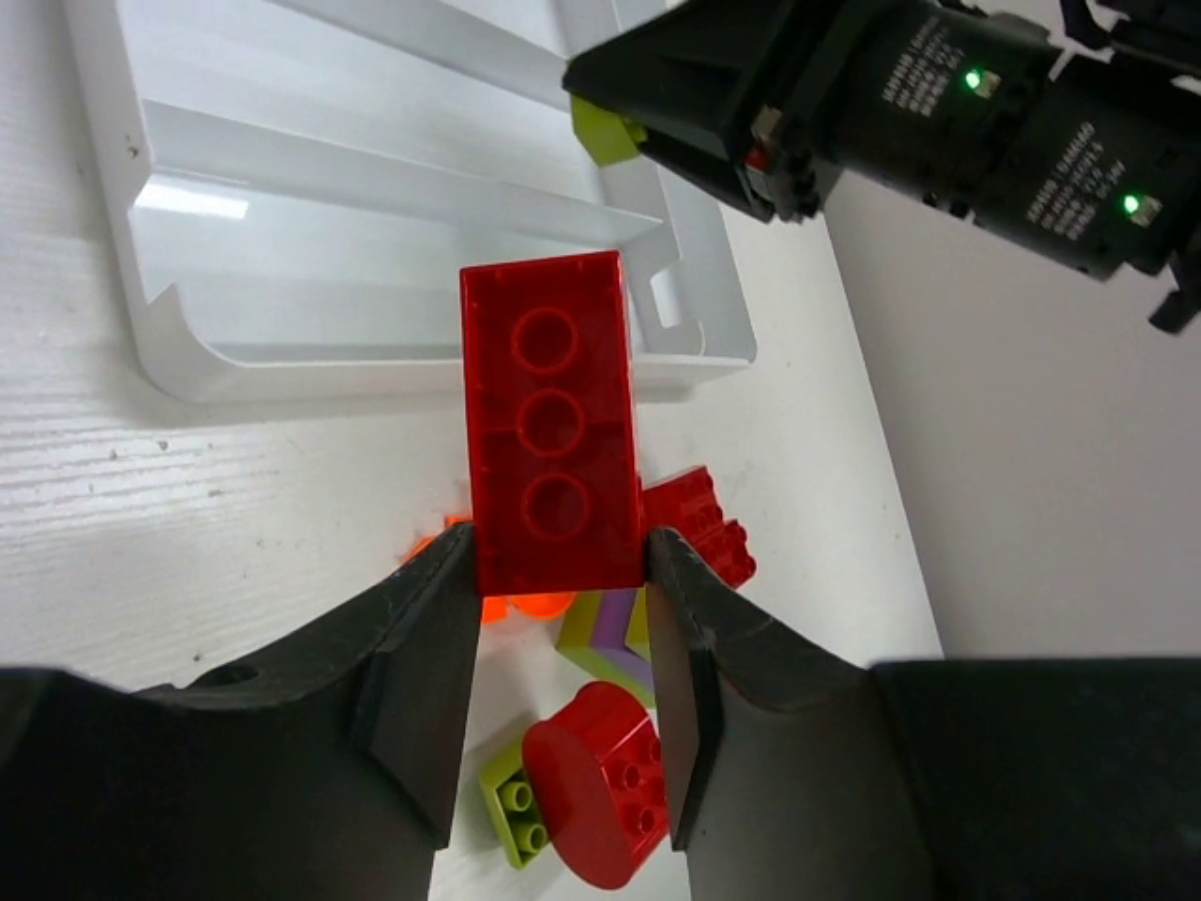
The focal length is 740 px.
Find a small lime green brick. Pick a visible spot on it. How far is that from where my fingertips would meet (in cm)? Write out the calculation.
Where the fingertips would meet: pixel (575, 541), depth ≈ 14.9 cm
Small lime green brick: pixel (610, 139), depth ≈ 29.0 cm
Forward = object depth − fingertip depth = 29.0 − 14.9 = 14.1 cm
Right of the fingertips ≈ 0.8 cm
Down from the fingertips ≈ -14.4 cm
Distance = √(forward² + right² + down²) = √(14.1² + 0.8² + (-14.4)²) = 20.2 cm
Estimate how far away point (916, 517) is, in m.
0.730
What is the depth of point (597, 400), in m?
0.141
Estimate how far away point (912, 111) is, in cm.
23.3
